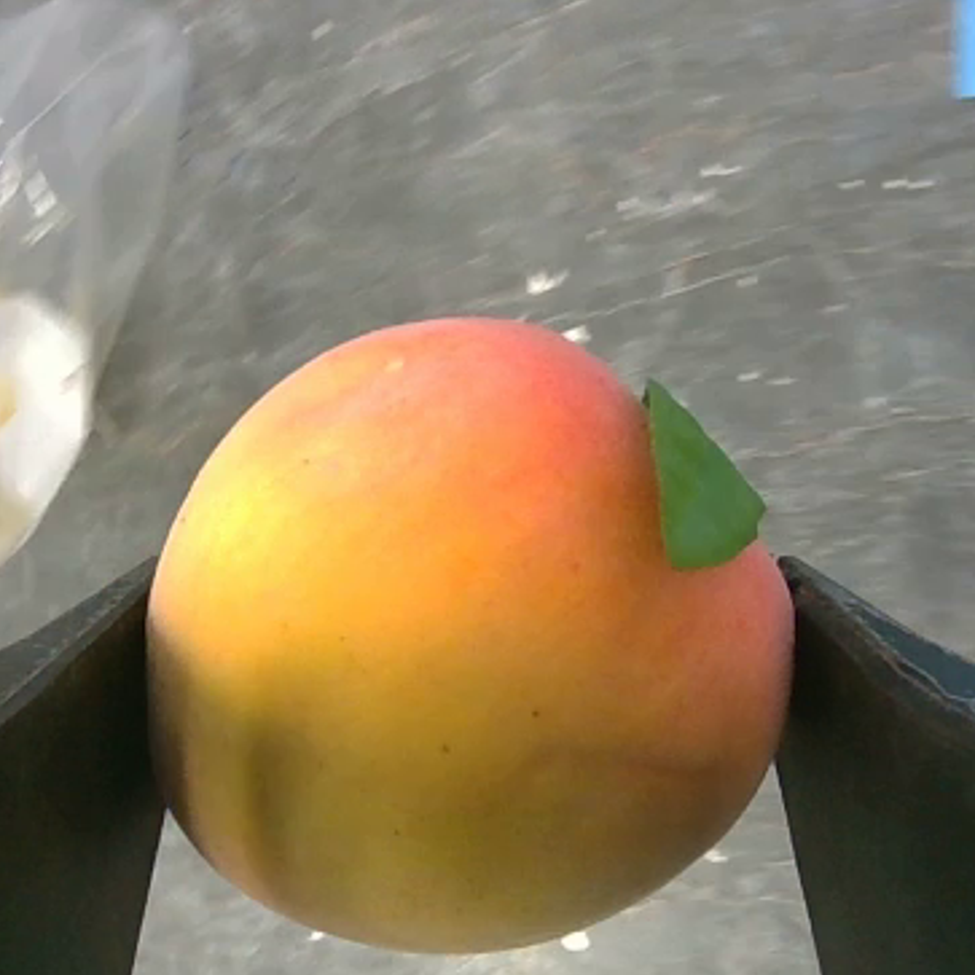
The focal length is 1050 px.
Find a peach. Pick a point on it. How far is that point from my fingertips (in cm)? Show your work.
Where the fingertips would meet: pixel (475, 570), depth ≈ 14.9 cm
Peach: pixel (468, 637), depth ≈ 10.4 cm
Forward = object depth - fingertip depth = 10.4 - 14.9 = -4.5 cm
Right of the fingertips ≈ 0.0 cm
Down from the fingertips ≈ 0.2 cm
Straight-line distance = sqrt(forward^2 + right^2 + down^2) = sqrt((-4.5)^2 + 0.0^2 + 0.2^2) = 4.5 cm
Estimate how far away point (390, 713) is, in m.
0.104
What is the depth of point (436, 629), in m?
0.104
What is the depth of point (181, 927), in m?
0.399
